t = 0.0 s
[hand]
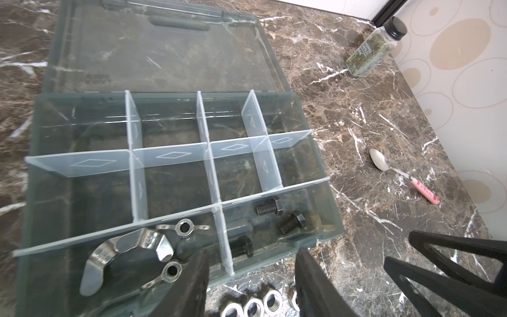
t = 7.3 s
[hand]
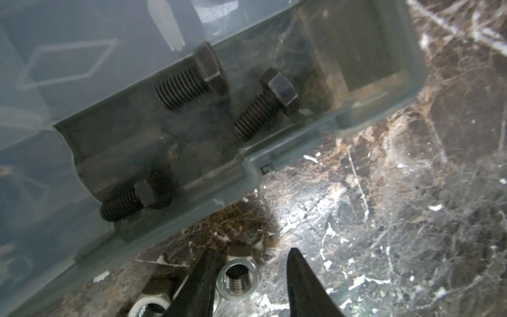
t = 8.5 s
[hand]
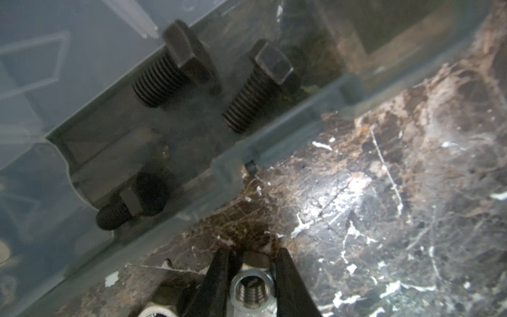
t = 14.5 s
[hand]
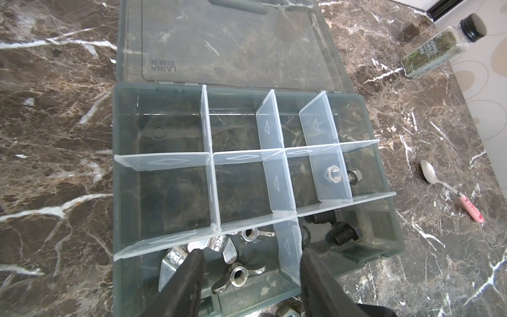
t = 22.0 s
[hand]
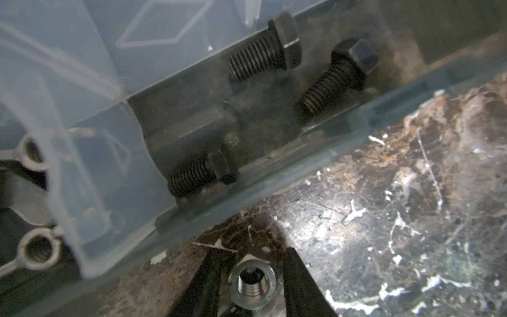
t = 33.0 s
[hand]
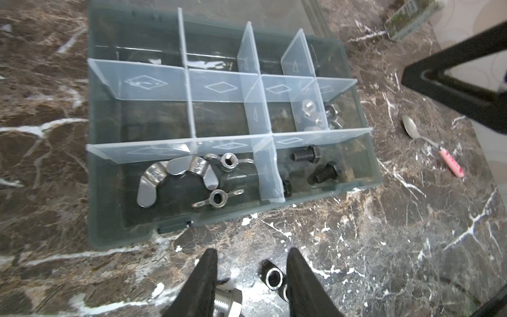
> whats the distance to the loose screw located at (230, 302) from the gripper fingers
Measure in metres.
0.107
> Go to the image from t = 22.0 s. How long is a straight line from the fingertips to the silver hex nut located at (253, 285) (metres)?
0.014
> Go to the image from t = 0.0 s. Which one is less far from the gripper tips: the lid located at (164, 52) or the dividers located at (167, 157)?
dividers
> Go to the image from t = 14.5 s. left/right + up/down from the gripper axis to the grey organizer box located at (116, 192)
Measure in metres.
left by 0.102, up by 0.004
